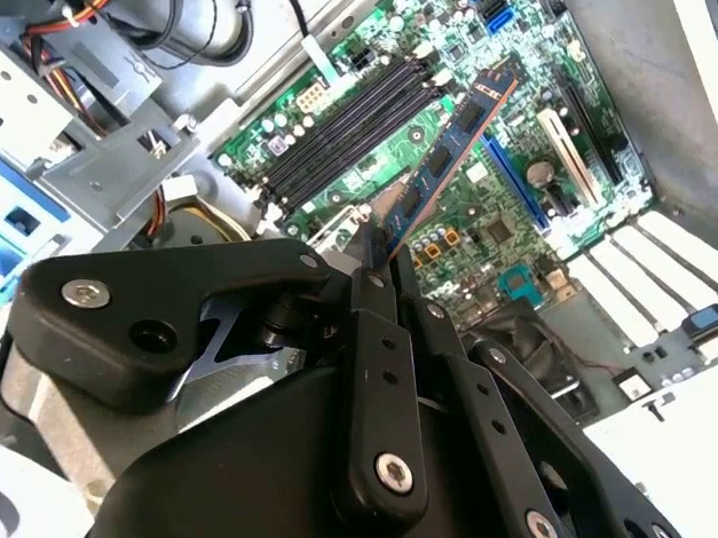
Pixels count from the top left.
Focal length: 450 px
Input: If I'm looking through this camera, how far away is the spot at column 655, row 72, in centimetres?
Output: 24.6 cm
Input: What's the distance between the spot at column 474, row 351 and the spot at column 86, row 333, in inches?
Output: 3.4 in
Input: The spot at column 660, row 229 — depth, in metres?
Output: 0.339 m
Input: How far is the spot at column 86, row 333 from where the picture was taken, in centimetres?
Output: 6.4 cm
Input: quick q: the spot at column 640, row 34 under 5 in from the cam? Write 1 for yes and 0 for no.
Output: 0
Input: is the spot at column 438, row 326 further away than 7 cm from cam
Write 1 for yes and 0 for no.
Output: 1
